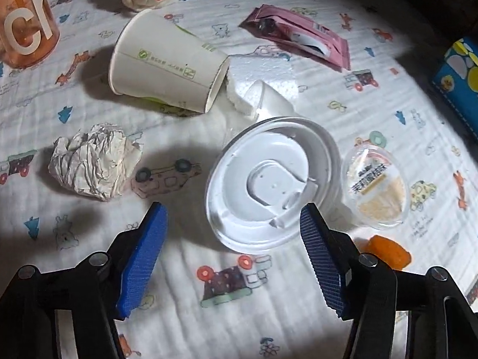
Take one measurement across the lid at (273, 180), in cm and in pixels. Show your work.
Real span ≈ 9.2 cm
Edge pixels: (212, 227), (331, 136)
Apparent span = √((331 − 212)² + (227 − 136)²) = 150 px
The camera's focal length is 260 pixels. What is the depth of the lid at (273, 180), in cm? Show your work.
Distance = focal length × real span ÷ apparent span = 260 × 9.2 ÷ 150 = 15.9 cm
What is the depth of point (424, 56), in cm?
34.2
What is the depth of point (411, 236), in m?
0.19
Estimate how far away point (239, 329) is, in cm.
14.1
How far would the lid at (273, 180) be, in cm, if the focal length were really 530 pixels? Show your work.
Distance = focal length × real span ÷ apparent span = 530 × 9.2 ÷ 150 = 32.5 cm
